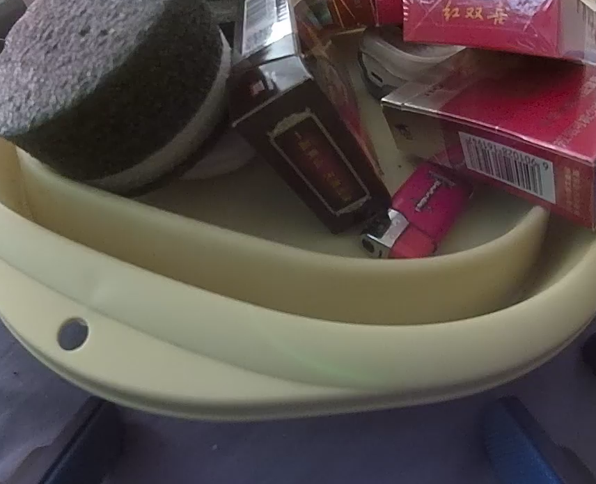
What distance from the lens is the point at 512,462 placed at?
92 mm

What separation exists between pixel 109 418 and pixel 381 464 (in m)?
0.08

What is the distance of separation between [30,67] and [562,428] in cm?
19.9

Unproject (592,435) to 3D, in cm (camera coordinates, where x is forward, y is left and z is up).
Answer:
(11.5, -10.7, -6.7)

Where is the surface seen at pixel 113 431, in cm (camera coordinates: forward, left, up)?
(10.8, 5.4, -5.4)

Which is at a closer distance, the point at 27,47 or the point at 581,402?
the point at 27,47

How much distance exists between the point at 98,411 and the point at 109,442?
1.2 centimetres

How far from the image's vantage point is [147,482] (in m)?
0.10

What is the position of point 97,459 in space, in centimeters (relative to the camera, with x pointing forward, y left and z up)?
(9.5, 5.4, -5.7)

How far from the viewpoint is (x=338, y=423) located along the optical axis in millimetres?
121

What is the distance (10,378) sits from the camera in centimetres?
12.2

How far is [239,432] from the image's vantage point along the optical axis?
11.8 cm

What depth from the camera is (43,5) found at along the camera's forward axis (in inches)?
3.86

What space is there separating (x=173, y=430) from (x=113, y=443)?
19 mm

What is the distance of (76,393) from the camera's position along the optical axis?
12.2 centimetres

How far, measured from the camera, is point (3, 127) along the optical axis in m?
0.09

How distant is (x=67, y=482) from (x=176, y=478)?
0.04 meters

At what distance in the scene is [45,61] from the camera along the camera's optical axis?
8.9 cm

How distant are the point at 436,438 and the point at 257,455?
0.06 m
